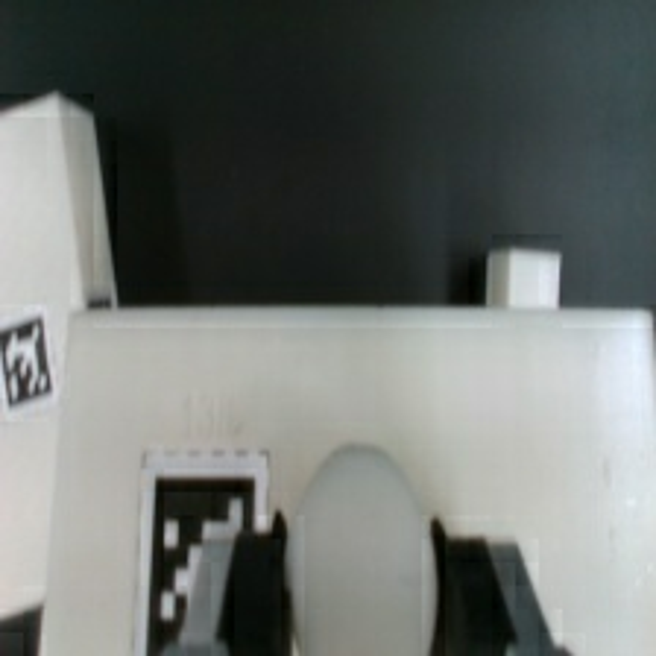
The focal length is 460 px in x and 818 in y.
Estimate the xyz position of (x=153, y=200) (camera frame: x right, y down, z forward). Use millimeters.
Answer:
(-86, -33, 224)

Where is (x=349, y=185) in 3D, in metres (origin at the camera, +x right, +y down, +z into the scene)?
(0.008, -0.037, 0.222)

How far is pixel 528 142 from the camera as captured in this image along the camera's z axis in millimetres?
219

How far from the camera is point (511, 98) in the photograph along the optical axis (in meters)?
0.219

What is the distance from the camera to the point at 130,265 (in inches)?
8.87

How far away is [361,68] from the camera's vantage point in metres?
0.220

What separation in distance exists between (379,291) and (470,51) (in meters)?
0.076

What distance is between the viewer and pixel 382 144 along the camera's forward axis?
0.725ft

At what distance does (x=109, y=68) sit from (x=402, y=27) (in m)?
0.140

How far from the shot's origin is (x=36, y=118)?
195 millimetres

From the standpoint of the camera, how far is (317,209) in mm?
223

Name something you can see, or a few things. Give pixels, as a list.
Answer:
- cabinet (382, 382)

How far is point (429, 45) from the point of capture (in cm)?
21.9

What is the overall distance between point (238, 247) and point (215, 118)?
36mm

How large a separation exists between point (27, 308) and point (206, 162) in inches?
3.30
